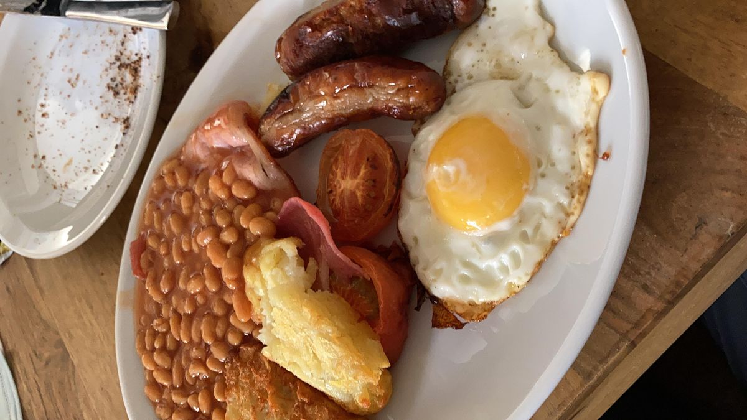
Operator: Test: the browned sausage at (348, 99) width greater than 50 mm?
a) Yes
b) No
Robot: b)
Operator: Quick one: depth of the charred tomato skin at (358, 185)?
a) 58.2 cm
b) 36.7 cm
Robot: b)
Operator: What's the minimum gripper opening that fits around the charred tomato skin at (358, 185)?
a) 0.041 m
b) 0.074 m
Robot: a)
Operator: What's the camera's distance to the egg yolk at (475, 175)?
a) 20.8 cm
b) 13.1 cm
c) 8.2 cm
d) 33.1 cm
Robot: d)
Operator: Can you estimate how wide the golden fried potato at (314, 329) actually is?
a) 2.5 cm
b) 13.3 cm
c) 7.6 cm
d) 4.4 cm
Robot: d)
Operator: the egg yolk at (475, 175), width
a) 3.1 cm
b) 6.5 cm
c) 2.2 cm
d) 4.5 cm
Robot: d)
